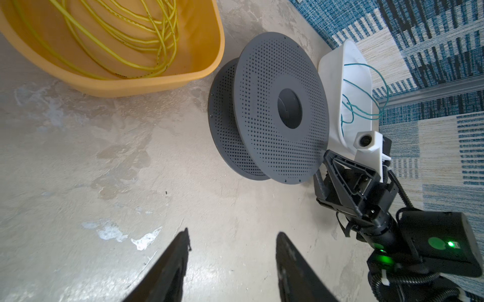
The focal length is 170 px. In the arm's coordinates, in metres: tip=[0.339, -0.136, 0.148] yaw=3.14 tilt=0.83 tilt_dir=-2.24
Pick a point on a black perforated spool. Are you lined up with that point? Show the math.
Black perforated spool: pixel (227, 141)
Spot straight below the gripper: (167, 206)
Gap right in the picture ≈ 0.079 m
Gap up in the picture ≈ 0.081 m
Picture right, in the arm's axes = (cos(yaw), sin(yaw)) = (cos(3.14), sin(3.14)) = (-1.000, 0.002)
Picture up, in the arm's axes = (-sin(yaw), cos(yaw)) = (-0.002, -1.000)
Move = gap right × picture right + gap up × picture up = 0.079 × (-1.000, 0.002) + 0.081 × (-0.002, -1.000) = (-0.079, -0.081) m
New position = tip + move = (0.339, -0.136) + (-0.079, -0.081) = (0.260, -0.217) m
Distance to move = √((-0.079)² + (-0.081)²) = 0.113 m
Lined up (within 0.02 m)? 0.113 ≥ 0.02, so no
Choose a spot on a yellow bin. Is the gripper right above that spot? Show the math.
Yellow bin: pixel (200, 43)
Spot straight below the gripper: (167, 206)
Gap right in the picture ≈ 0.020 m
Gap up in the picture ≈ 0.184 m
Picture right, in the arm's axes = (cos(yaw), sin(yaw)) = (cos(3.14), sin(3.14)) = (-1.000, 0.002)
Picture up, in the arm's axes = (-sin(yaw), cos(yaw)) = (-0.002, -1.000)
Move = gap right × picture right + gap up × picture up = 0.020 × (-1.000, 0.002) + 0.184 × (-0.002, -1.000) = (-0.020, -0.184) m
New position = tip + move = (0.339, -0.136) + (-0.020, -0.184) = (0.319, -0.320) m
Distance to move = √((-0.020)² + (-0.184)²) = 0.185 m
Lined up (within 0.02 m)? 0.185 ≥ 0.02, so no
